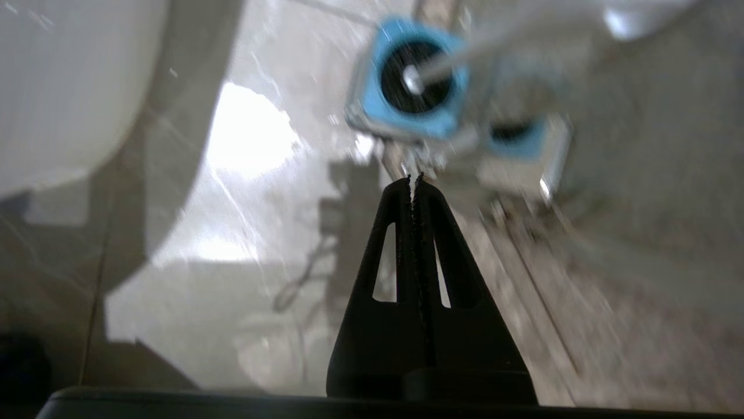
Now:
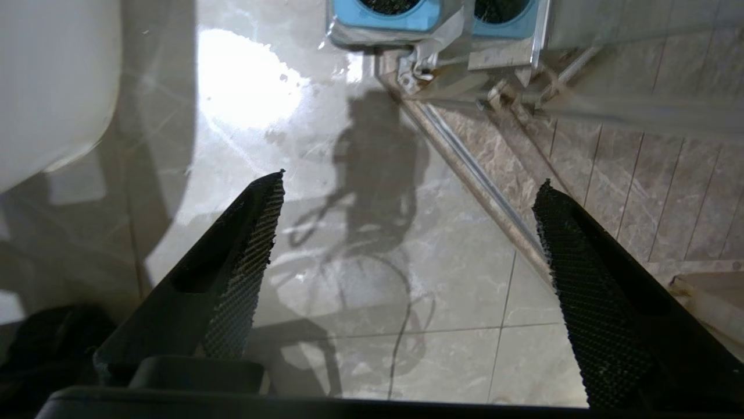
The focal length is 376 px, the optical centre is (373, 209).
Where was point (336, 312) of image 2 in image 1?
[294, 387]
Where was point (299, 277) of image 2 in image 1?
[264, 343]
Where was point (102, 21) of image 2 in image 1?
[136, 62]
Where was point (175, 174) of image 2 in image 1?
[164, 215]
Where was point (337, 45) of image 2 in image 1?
[351, 126]
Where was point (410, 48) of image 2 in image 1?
[419, 144]
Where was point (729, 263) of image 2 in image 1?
[689, 399]
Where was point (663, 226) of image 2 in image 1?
[630, 350]
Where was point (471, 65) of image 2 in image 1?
[483, 182]
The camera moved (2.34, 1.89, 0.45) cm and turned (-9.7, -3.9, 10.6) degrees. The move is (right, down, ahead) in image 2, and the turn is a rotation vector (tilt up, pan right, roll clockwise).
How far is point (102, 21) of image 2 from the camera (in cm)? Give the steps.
Match in image 1: (136, 62)
Lens distortion: small
Without the rotation = (136, 62) rotated by (9.7, 3.9, -10.6) degrees = (126, 39)
Parallax in x = 126 − 102 = 24 px
Pixels from centre = 126 − 373 = -247 px
Depth = (focal length × move right − pixels from centre × move ahead) / parallax = (376 × 2.34 − (-247) × 0.45) / 24 = (879.84 − (-111.15)) / 24 = 990.99 / 24 = 41.3 cm
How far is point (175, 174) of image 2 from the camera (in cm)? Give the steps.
Match in image 1: (164, 215)
Lens distortion: small
Without the rotation = (164, 215) rotated by (9.7, 3.9, -10.6) degrees = (194, 187)
Parallax in x = 194 − 175 = 19 px
Pixels from centre = 194 − 373 = -179 px
Depth = (focal length × move right − pixels from centre × move ahead) / parallax = (376 × 2.34 − (-179) × 0.45) / 19 = (879.84 − (-80.55)) / 19 = 960.39 / 19 = 50.5 cm
